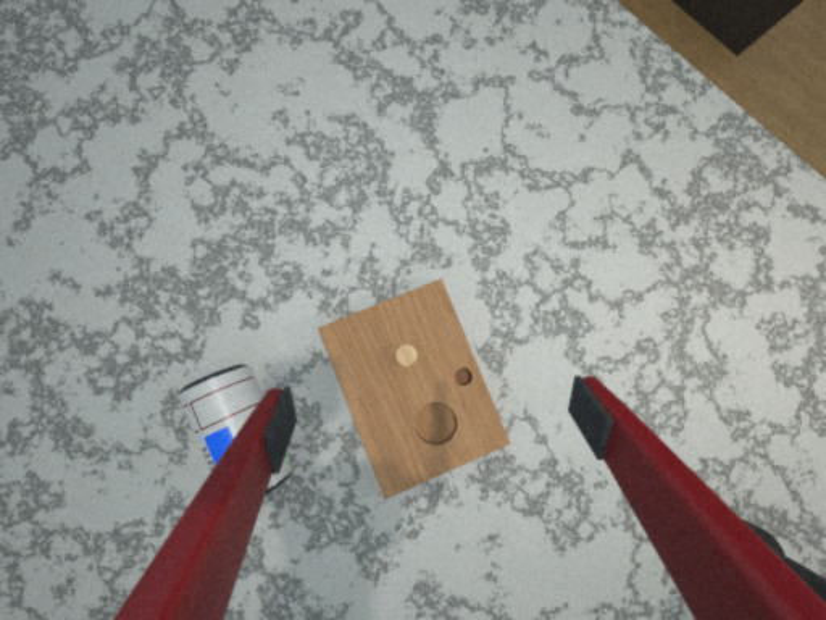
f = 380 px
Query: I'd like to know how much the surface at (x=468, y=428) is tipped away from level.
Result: ~0 degrees
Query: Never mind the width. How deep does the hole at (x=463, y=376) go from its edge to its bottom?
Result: ~2.0 cm
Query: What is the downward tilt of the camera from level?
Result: ~84 degrees
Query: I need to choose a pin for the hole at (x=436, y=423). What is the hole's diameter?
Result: ~4.5 cm
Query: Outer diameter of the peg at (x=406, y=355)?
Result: ~2.2 cm
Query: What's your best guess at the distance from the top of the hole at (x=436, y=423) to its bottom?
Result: ~1.4 cm
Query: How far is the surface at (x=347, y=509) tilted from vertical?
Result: ~90 degrees
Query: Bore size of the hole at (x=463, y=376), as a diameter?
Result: ~1.9 cm
